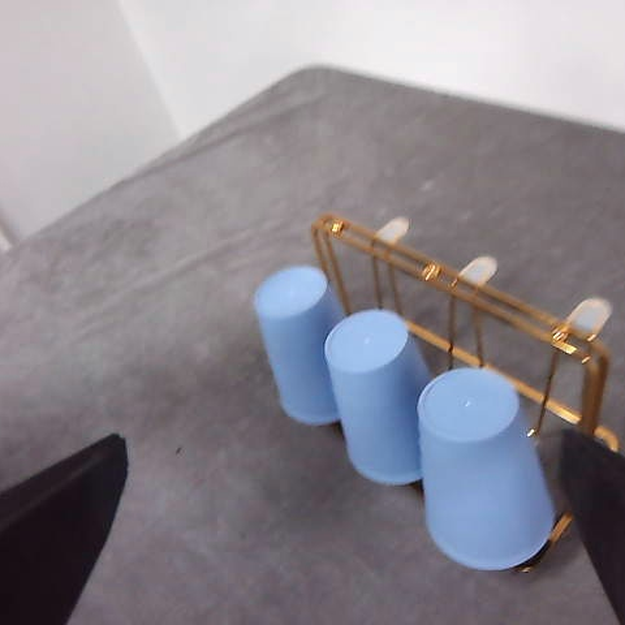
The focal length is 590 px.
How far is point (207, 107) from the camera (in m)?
1.408
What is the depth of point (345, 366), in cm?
37.1
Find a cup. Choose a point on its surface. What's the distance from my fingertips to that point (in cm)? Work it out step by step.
Where the fingertips would meet: at (347, 451), depth ≈ 12.3 cm
Cup: at (490, 513), depth ≈ 33.7 cm
Forward = object depth - fingertip depth = 33.7 - 12.3 = 21.4 cm
Right of the fingertips ≈ 8.4 cm
Down from the fingertips ≈ 8.7 cm
Distance = √(forward² + right² + down²) = √(21.4² + 8.4² + 8.7²) = 24.6 cm
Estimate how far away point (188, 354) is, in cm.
61.6
